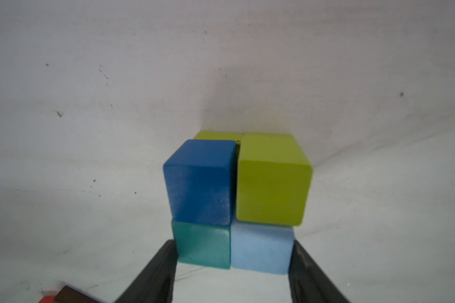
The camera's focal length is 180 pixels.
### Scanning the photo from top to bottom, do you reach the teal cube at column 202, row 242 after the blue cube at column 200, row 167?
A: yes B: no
A: yes

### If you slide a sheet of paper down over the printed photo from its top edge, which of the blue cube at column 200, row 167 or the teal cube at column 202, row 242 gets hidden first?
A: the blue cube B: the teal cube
A: the blue cube

